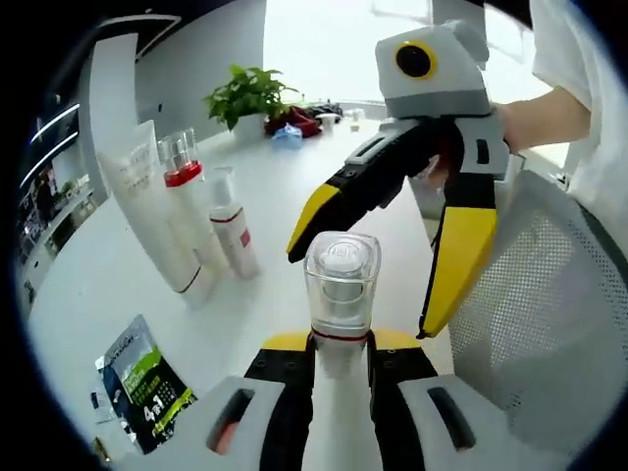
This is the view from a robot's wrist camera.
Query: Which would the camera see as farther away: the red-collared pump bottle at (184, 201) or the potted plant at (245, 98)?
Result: It would be the potted plant.
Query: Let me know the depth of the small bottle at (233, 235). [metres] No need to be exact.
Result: Maybe 0.17 metres.
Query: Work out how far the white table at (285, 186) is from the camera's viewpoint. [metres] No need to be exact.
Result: The camera is 0.40 metres from the white table at (285, 186).
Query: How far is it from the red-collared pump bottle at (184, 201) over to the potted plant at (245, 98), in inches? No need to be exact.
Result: Just about 26 inches.
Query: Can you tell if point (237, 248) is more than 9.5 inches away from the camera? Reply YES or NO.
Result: NO
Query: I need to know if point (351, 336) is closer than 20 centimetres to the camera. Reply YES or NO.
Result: YES
